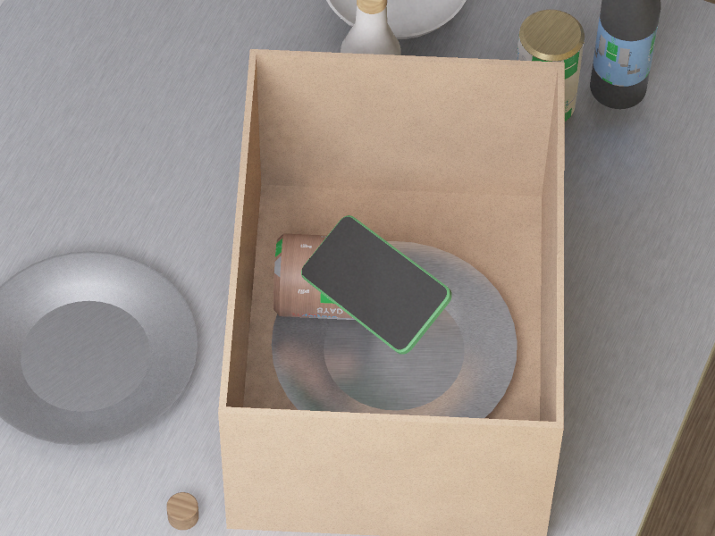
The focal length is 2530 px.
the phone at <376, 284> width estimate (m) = 0.08
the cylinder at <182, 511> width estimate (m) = 0.03
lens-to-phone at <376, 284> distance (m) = 2.37
